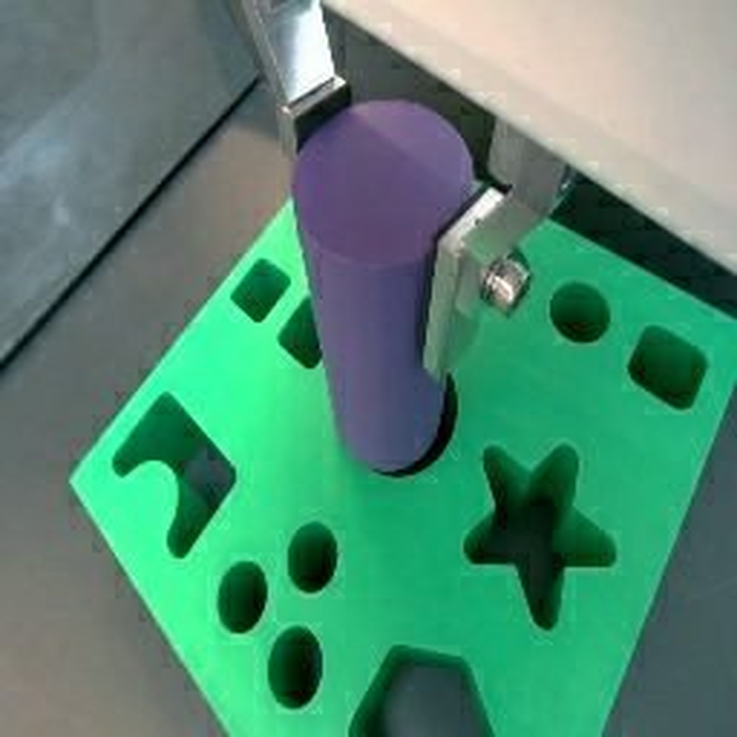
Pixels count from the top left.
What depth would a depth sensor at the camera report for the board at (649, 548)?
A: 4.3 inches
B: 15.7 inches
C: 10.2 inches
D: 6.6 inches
D
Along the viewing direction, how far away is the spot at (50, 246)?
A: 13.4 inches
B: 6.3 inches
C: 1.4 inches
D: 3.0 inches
A
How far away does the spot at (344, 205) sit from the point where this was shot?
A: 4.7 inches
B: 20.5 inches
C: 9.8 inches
A
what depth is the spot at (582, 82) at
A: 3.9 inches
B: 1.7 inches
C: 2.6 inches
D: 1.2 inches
C
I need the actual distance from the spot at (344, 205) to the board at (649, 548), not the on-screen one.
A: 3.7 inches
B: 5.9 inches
B
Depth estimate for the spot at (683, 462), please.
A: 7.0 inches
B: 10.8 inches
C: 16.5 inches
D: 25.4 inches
A
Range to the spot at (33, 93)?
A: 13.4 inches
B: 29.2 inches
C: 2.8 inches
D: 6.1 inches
A
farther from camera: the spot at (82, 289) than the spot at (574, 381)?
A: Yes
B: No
A
